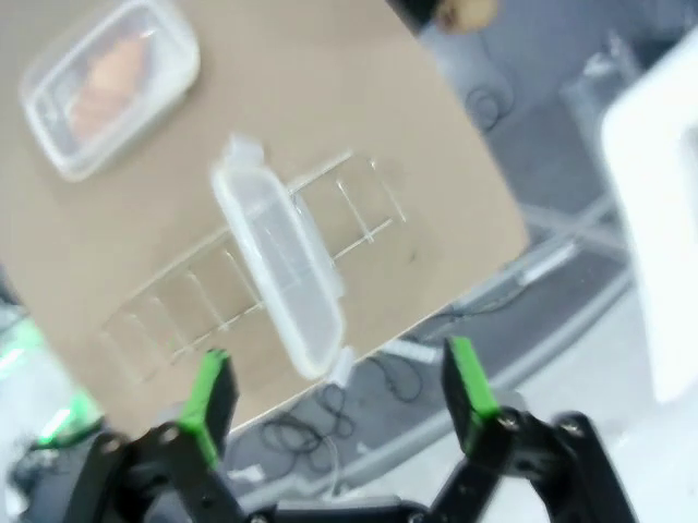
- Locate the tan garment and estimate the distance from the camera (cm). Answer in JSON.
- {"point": null, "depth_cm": null}
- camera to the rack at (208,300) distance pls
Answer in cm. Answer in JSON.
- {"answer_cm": 43.5}
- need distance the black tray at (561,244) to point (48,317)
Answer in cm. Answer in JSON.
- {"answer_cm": null}
